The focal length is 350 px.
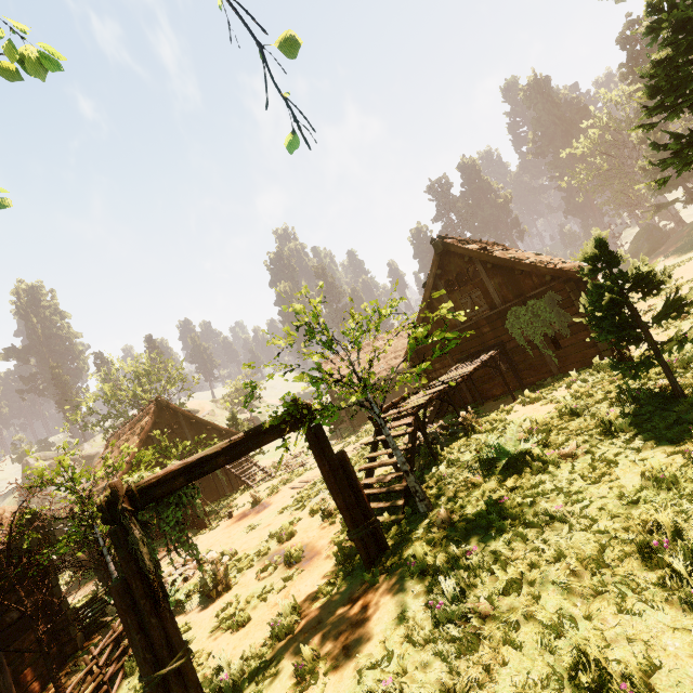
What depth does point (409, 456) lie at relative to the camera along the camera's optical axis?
864 centimetres

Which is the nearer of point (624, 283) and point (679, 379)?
point (624, 283)

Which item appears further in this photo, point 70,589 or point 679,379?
point 70,589

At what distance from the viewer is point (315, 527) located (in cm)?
1069

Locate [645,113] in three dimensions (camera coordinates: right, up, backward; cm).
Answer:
(834, 650, -965)

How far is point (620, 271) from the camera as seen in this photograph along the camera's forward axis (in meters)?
7.13

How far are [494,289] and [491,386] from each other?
454cm

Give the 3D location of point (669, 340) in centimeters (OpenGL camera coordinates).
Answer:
(598, 11, -641)

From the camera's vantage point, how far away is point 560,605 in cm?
395

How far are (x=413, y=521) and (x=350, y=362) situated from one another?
360cm

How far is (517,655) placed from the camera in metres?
3.63

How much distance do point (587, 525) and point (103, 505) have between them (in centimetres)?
726

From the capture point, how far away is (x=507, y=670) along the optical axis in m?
3.53

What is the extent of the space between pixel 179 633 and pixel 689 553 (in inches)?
271

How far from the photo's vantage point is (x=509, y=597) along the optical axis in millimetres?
4344

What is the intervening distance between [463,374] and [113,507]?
402 inches

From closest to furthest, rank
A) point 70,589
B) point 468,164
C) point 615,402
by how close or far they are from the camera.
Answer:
point 615,402
point 70,589
point 468,164

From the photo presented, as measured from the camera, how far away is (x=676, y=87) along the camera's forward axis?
9055 millimetres

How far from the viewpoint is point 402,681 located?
385cm

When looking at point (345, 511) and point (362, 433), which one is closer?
point (345, 511)

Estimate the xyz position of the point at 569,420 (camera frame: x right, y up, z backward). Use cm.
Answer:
(508, -169, -792)

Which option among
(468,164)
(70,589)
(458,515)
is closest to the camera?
(458,515)

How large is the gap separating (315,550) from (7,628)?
24.9ft
